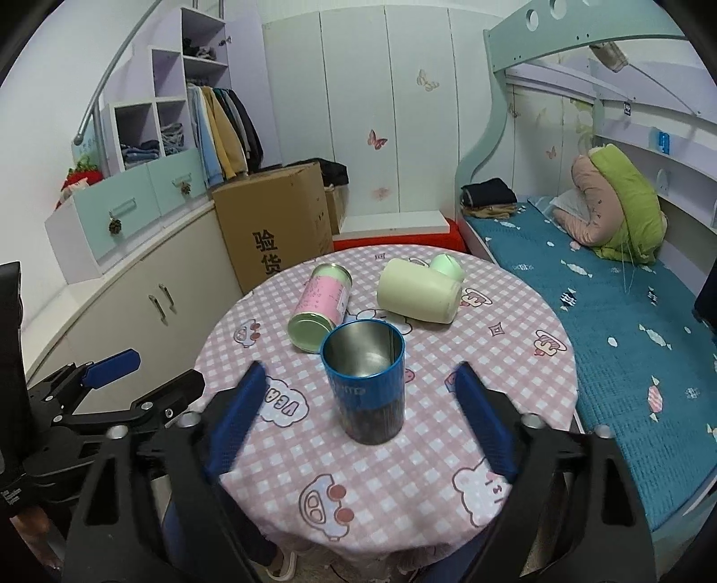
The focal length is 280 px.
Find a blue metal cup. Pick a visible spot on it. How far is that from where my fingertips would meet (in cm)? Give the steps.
Where the fingertips would meet: pixel (360, 368), depth ~ 12.9 cm
Blue metal cup: pixel (365, 380), depth ~ 18.7 cm
Ahead = object depth - fingertip depth = 18.7 - 12.9 = 5.8 cm
Right of the fingertips ~ 0.4 cm
Down from the fingertips ~ 2.6 cm
Total distance = sqrt(ahead**2 + right**2 + down**2) = sqrt(5.8**2 + 0.4**2 + 2.6**2) = 6.4 cm
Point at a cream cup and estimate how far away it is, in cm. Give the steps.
Pixel: (419, 290)
Edges: (379, 280), (458, 305)
Span in the image = sqrt((458 - 379)**2 + (305 - 280)**2) = 83 px
Physical span ~ 11.1 cm
Depth = focal length * physical span / span in the image = 280 * 11.1 / 83 = 37.4 cm
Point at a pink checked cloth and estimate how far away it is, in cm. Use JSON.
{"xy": [403, 484], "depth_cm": 20.3}
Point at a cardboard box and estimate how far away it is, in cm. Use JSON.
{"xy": [273, 224], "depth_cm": 110.9}
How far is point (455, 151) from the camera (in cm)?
149.5
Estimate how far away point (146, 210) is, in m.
0.788
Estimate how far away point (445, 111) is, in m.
1.359
